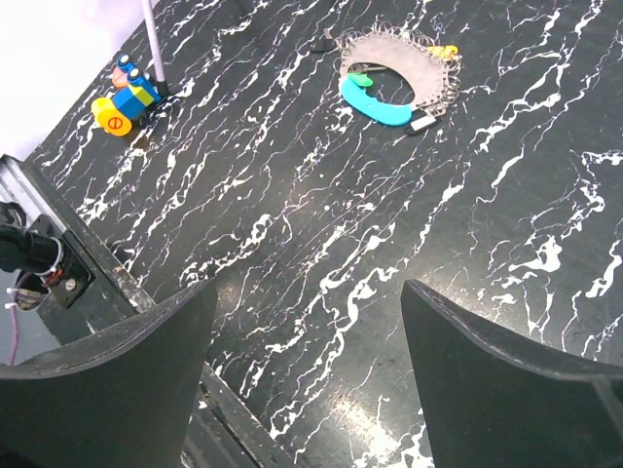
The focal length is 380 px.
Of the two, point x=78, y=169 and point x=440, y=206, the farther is point x=78, y=169.
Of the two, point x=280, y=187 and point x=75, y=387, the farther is point x=280, y=187.
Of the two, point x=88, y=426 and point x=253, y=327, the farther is point x=253, y=327.
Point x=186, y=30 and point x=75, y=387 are 32 inches apart.
